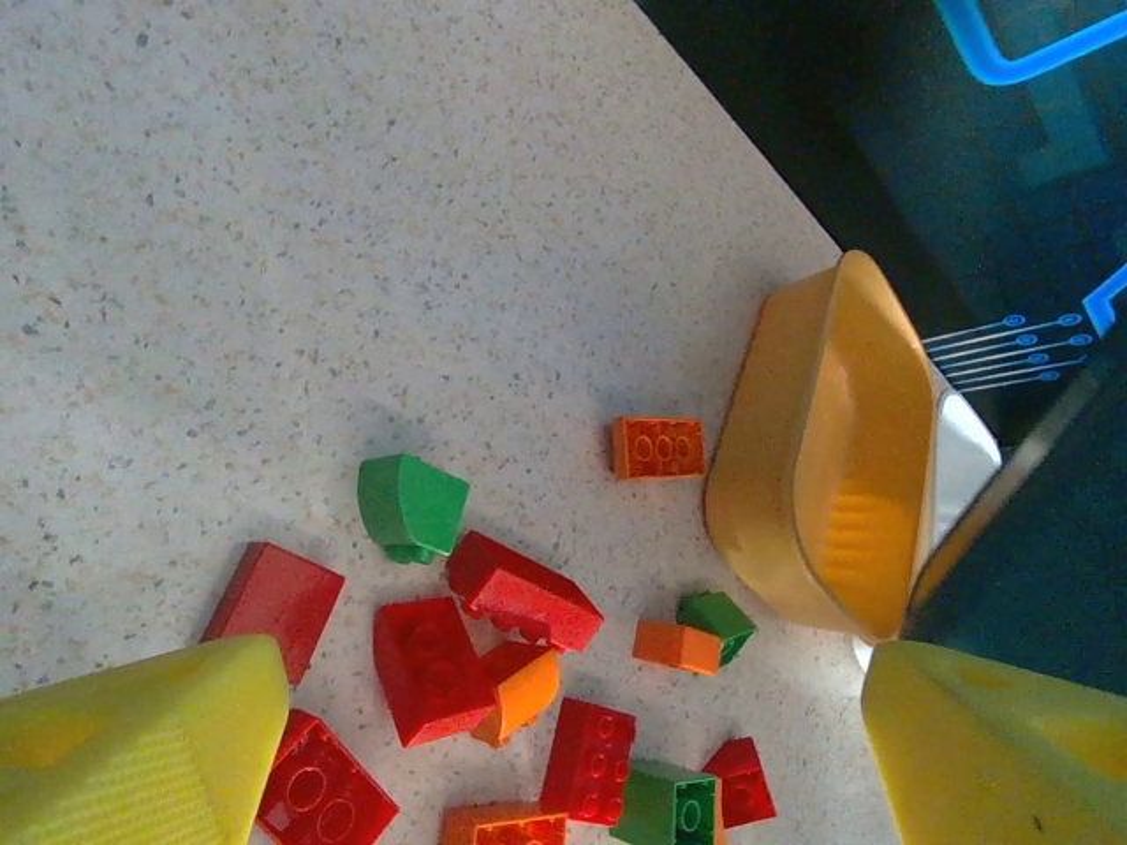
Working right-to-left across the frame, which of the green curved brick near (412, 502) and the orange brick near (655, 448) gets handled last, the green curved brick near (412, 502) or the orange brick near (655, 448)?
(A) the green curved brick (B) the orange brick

(A)

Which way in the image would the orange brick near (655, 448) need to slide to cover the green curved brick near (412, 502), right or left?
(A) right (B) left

(B)

